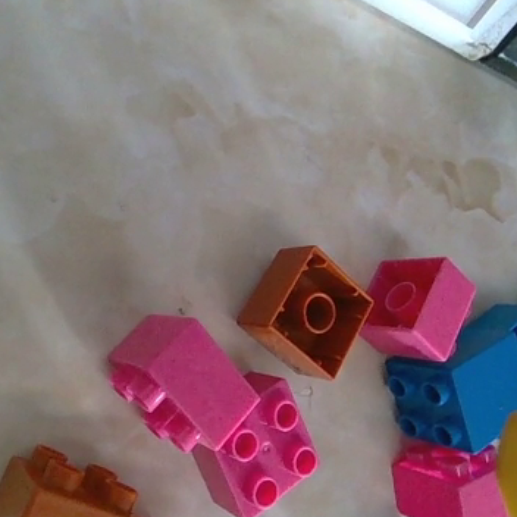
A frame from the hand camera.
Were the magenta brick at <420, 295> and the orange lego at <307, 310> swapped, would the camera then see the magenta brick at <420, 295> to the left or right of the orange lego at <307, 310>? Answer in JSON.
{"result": "left"}
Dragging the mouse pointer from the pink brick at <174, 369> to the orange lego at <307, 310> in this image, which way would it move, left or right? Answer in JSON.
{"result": "right"}
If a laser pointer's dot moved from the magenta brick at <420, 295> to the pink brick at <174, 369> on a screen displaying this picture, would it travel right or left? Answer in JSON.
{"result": "left"}
